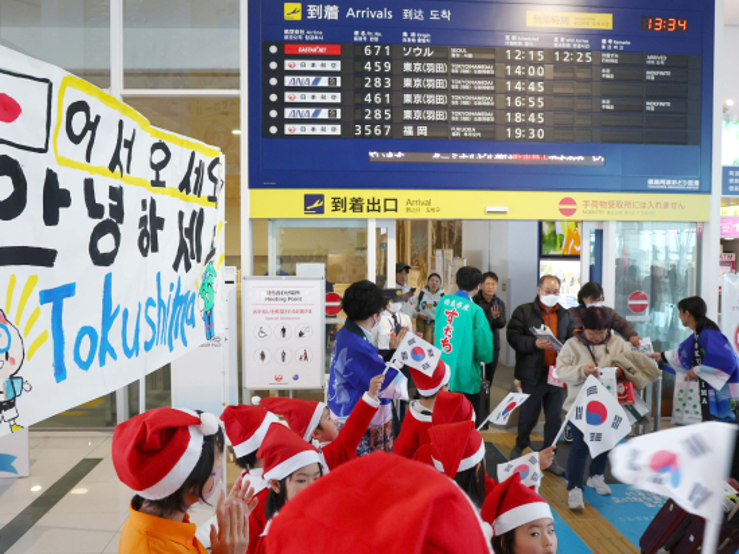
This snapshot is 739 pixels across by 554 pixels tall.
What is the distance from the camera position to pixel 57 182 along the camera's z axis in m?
1.67

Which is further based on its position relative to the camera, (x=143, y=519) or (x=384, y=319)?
(x=384, y=319)

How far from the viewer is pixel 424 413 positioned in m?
2.59

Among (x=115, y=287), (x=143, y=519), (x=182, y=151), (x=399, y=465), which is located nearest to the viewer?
(x=399, y=465)

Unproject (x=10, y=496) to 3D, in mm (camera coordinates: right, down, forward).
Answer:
(-2595, 1589, 4093)

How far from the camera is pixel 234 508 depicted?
1459mm

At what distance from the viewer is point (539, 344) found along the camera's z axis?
4.53 meters

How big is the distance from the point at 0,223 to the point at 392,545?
133cm

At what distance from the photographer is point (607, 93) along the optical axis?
204 inches

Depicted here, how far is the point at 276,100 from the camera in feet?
16.2

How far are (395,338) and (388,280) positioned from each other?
1074mm

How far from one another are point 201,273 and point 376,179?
2595mm

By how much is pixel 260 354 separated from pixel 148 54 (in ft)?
9.85

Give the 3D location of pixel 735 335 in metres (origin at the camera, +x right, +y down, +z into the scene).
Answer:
(3.13, 0.50, 5.03)

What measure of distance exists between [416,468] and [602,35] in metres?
5.46

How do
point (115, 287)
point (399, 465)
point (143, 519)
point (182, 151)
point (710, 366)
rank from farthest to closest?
1. point (710, 366)
2. point (182, 151)
3. point (115, 287)
4. point (143, 519)
5. point (399, 465)

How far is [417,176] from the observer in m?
5.09

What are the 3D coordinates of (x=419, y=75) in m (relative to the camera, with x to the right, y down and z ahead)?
(0.43, -1.74, 5.00)

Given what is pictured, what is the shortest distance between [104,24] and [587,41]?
440cm

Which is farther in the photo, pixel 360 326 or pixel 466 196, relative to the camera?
pixel 466 196

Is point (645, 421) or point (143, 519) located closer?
point (143, 519)

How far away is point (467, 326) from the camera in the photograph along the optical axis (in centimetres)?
474

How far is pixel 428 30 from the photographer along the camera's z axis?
5009mm
